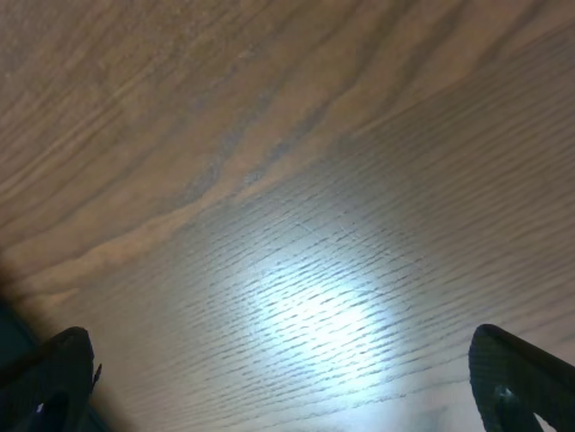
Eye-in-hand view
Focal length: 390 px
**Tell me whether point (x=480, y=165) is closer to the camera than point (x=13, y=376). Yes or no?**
no

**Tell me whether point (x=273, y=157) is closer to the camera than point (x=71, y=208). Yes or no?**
yes

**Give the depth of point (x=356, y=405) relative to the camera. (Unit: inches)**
~10.4 in

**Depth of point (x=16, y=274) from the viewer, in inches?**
~10.9 in

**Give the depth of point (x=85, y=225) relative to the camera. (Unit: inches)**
~9.9 in

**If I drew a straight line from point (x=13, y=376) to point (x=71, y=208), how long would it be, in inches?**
~8.1 in

